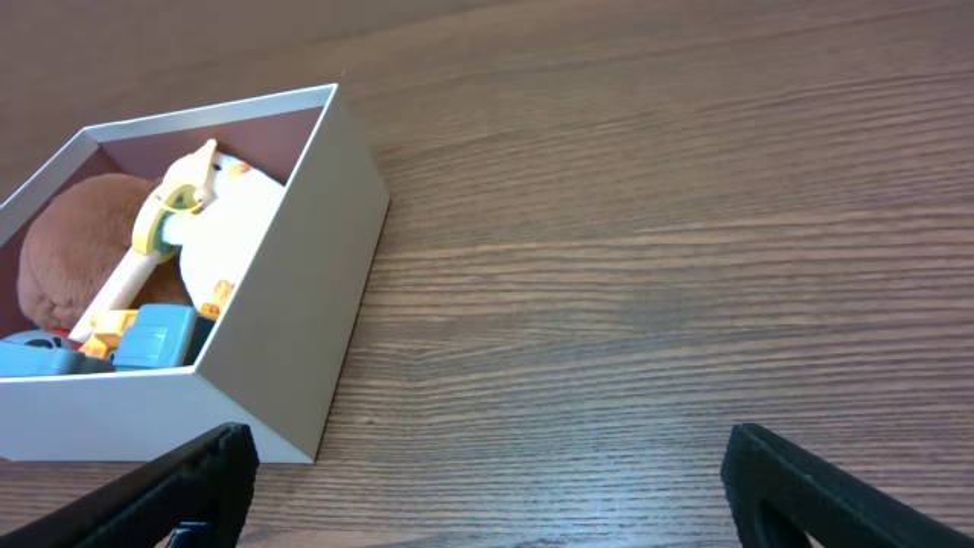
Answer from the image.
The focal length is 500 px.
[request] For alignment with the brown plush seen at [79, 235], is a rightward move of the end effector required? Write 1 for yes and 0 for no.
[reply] 0
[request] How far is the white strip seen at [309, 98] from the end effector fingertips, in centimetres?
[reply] roughly 27.2 centimetres
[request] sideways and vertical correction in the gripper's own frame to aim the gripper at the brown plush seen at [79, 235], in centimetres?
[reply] 22.3 centimetres left and 2.2 centimetres down
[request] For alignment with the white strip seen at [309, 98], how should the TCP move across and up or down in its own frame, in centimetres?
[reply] 10.8 centimetres left and 4.3 centimetres up
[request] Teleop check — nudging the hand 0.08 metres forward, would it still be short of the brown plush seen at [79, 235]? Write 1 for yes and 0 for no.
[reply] 1
